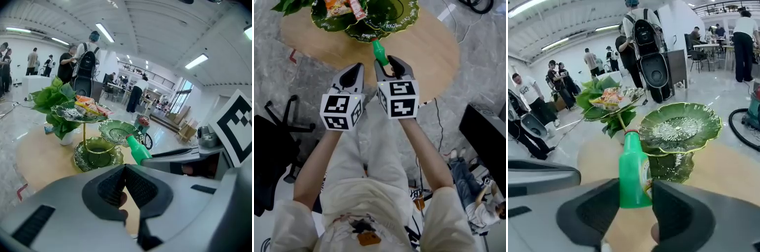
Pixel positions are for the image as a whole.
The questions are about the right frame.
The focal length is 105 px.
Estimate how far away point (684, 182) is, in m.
0.291
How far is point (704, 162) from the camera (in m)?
0.317
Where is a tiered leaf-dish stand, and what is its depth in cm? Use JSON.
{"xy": [681, 129], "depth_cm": 26.2}
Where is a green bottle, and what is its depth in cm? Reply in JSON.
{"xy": [633, 174], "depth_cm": 10.2}
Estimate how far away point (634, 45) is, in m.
1.156
